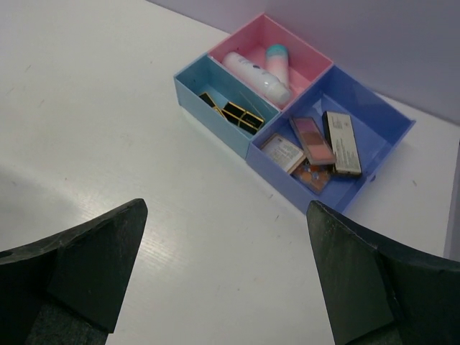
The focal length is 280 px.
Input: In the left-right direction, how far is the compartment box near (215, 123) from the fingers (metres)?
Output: left 0.029
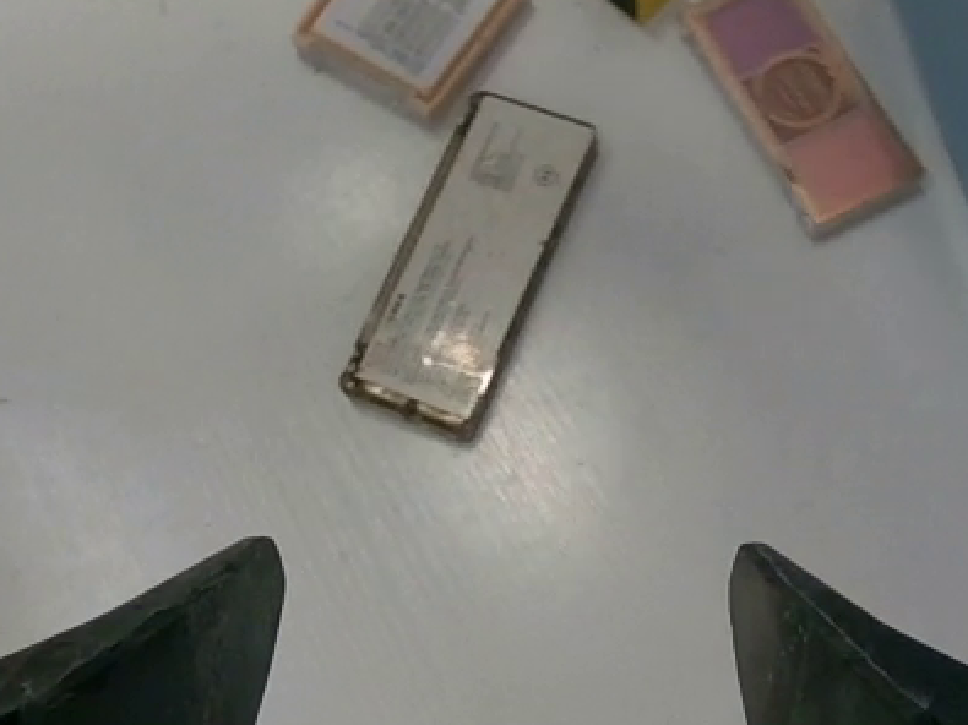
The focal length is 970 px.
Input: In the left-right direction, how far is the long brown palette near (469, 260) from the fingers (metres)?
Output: left 0.021
